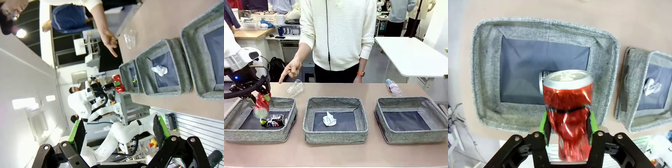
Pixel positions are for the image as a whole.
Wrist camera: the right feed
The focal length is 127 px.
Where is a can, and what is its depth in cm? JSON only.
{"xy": [567, 101], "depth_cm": 11.6}
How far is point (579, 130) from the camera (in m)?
0.126
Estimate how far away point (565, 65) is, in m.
0.296
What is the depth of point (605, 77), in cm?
27.5
